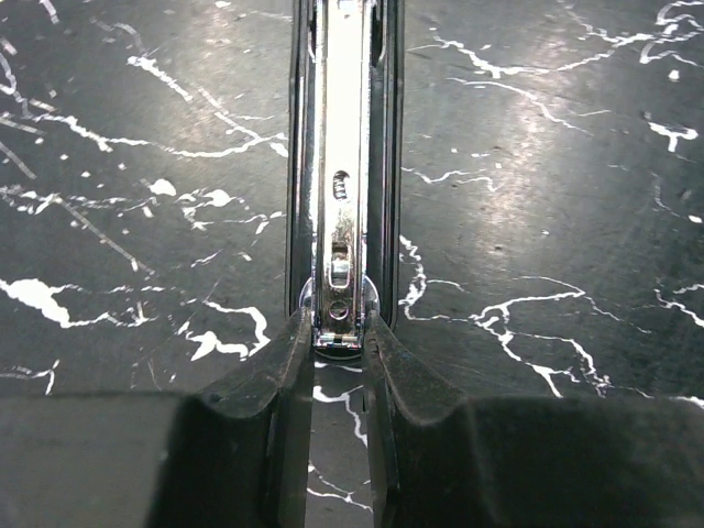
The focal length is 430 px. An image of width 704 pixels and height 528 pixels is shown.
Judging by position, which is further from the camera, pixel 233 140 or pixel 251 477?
pixel 233 140

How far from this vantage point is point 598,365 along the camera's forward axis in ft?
0.53

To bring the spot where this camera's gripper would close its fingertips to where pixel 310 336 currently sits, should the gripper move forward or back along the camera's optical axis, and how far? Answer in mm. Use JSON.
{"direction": "back", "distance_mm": 32}

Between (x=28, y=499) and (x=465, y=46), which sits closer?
(x=28, y=499)

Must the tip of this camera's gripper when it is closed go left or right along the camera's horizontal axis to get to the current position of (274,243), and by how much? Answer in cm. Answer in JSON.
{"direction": "left", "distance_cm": 2.4}

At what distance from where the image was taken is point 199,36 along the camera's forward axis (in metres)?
0.15

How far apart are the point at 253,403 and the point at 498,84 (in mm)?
137

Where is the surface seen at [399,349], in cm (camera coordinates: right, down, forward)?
(1.4, 2.0, 10.6)

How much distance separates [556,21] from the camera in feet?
0.48

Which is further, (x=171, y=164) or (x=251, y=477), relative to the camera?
(x=171, y=164)

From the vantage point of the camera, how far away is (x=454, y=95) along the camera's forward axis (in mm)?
152

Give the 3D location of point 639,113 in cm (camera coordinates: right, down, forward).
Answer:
(10.4, -5.4, 14.9)

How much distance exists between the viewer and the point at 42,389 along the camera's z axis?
175 millimetres

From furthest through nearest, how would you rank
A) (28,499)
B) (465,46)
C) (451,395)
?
(465,46) > (451,395) > (28,499)

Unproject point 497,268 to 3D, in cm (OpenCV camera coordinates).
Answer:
(5.7, 0.1, 15.9)

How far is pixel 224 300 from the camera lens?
0.545 feet

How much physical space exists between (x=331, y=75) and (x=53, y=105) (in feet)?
0.36

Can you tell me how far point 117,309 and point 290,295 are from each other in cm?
7.0

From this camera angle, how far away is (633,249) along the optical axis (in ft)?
0.51

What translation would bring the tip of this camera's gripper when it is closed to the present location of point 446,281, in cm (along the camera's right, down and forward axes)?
(4.0, -1.4, 1.1)

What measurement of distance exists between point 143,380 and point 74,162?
89mm

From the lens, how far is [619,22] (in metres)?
0.15

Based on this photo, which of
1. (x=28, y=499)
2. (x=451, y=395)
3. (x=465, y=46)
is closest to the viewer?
(x=28, y=499)

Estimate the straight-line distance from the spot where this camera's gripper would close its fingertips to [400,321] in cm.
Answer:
2.7

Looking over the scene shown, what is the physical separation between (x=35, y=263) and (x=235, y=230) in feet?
0.27

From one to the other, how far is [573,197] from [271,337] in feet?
0.40

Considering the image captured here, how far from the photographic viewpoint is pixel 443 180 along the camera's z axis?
156 mm
